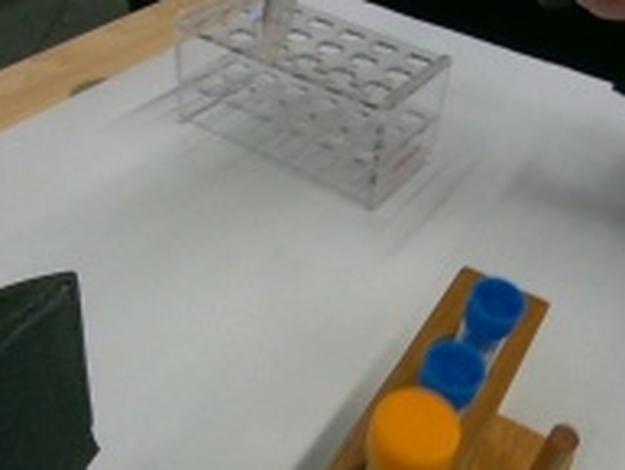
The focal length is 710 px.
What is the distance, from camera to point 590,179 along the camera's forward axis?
47.1 centimetres

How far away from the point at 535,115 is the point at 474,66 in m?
0.082

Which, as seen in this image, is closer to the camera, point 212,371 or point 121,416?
point 121,416

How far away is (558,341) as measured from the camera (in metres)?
0.354

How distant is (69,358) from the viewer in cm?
8.3

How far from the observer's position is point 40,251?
381mm

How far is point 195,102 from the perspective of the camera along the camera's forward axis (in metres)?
0.505

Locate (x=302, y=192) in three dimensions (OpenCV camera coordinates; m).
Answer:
(-0.006, -0.025, 0.438)

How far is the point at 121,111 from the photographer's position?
1.625 ft

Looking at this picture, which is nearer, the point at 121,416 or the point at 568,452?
the point at 568,452

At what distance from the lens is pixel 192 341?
0.339 meters

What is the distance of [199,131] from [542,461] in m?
0.331

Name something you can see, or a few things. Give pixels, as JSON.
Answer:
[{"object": "clear rack", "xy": [322, 95]}]

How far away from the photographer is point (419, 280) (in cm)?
38.3

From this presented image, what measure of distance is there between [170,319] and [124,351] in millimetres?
29

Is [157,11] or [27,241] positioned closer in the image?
[27,241]

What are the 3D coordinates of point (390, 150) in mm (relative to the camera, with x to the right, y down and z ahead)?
(46, -49, 414)

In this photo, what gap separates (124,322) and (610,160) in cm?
34.8
